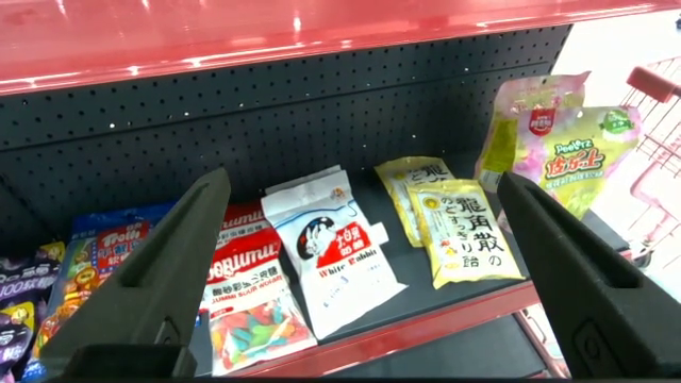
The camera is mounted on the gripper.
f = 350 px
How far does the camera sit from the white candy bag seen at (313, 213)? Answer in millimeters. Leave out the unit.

523

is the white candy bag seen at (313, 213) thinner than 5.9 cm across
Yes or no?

no

